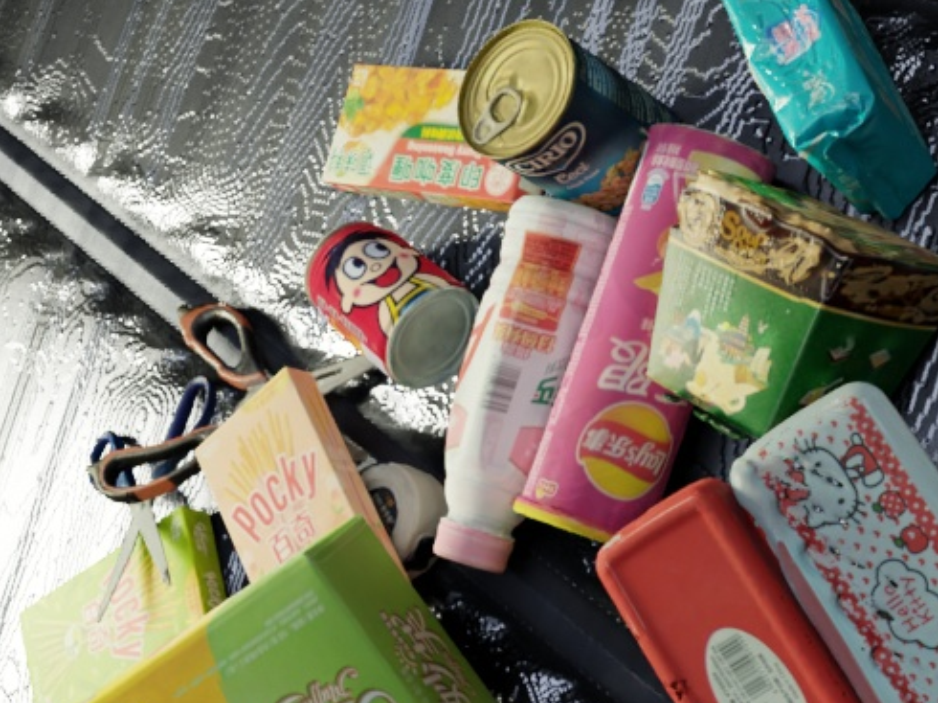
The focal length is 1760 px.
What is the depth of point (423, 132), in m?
1.03
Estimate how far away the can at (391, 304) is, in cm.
100.7
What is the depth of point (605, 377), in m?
0.86
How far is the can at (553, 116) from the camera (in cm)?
92.9
